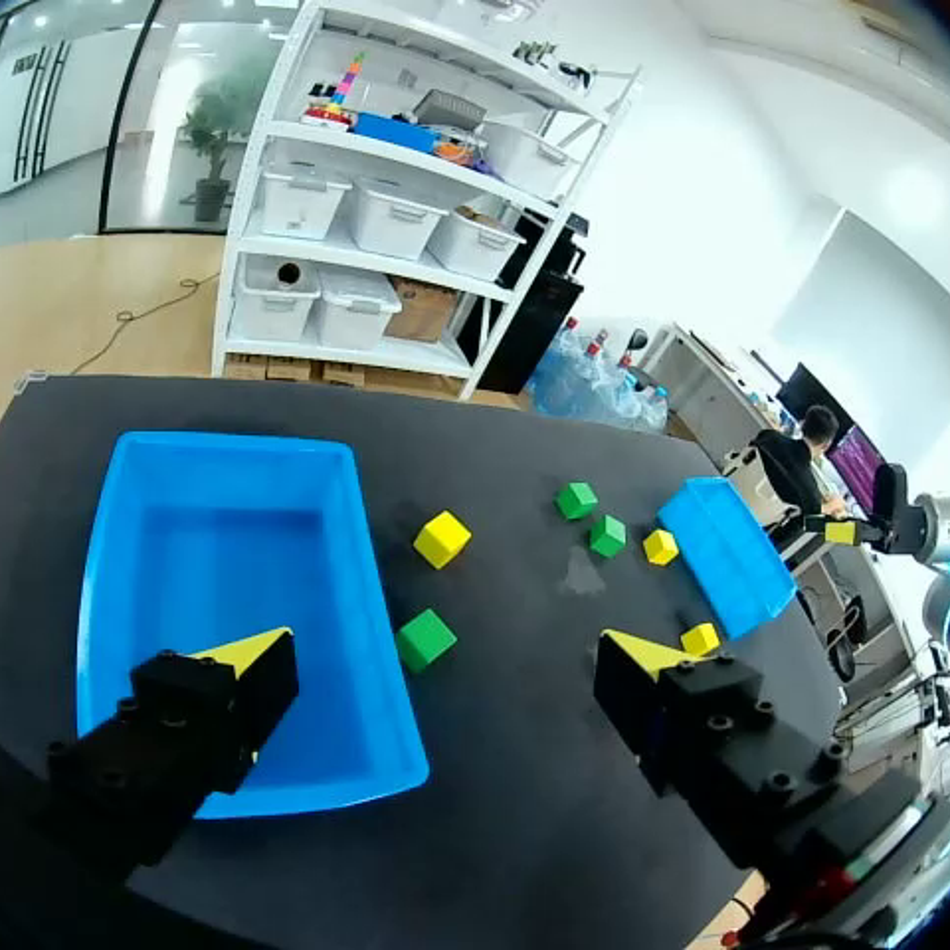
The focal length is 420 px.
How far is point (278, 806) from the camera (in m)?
0.129
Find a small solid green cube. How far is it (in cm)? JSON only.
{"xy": [608, 535], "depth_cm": 42.1}
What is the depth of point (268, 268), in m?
1.233
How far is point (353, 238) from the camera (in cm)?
130.5
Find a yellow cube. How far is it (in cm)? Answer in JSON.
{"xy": [446, 535], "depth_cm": 33.1}
